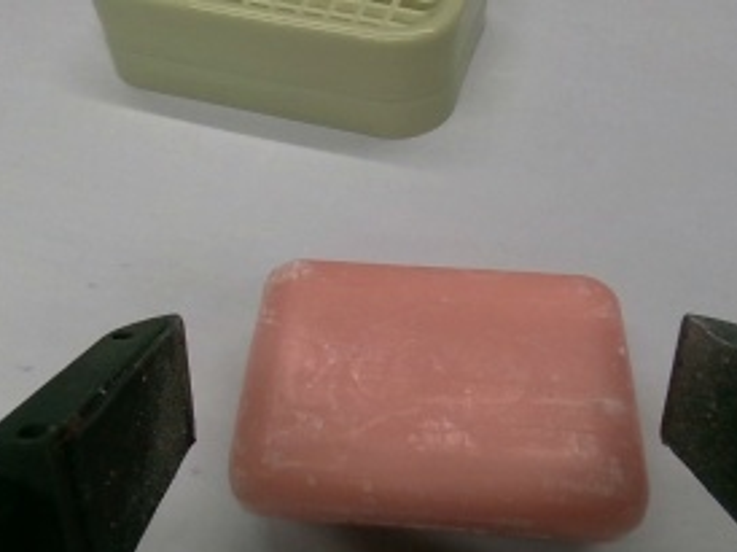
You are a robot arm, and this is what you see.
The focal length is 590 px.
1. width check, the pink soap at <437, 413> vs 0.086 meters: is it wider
No
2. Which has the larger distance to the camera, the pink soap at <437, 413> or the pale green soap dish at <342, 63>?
Looks like the pale green soap dish.
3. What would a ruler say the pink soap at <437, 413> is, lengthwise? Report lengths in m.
0.073 meters end to end.
